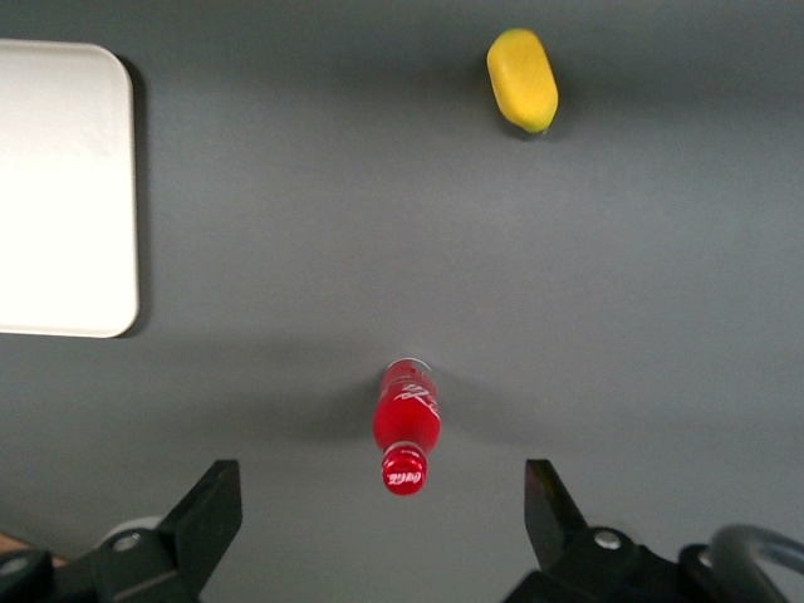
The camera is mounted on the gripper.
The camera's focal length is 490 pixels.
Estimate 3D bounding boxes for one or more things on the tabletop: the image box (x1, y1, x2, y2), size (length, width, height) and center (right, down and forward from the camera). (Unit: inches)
1. red bottle: [373, 358, 441, 496]; [1.8, 1.7, 7.3]; [0.2, 3.3, 15.0] in

